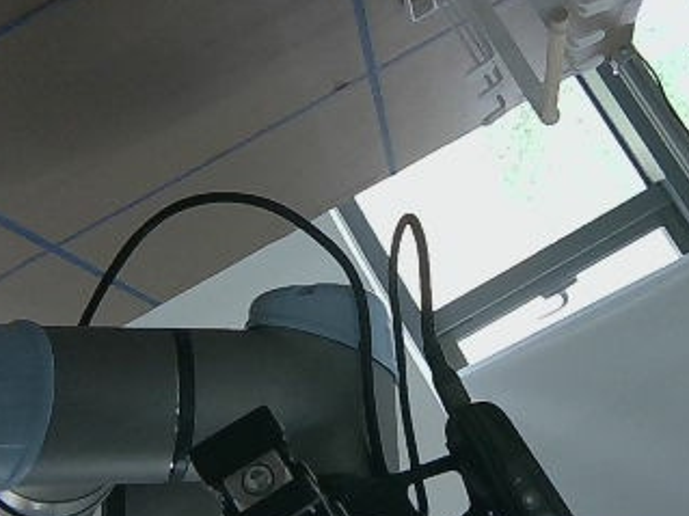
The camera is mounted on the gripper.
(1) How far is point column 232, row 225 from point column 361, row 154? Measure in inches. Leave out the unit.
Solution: 7.7
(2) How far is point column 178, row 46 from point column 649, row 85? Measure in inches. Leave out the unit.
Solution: 33.1
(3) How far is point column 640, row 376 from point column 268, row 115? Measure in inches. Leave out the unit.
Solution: 71.8
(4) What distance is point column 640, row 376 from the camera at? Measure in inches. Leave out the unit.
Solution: 103.0
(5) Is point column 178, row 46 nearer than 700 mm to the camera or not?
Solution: No
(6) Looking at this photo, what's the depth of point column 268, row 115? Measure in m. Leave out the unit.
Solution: 1.076
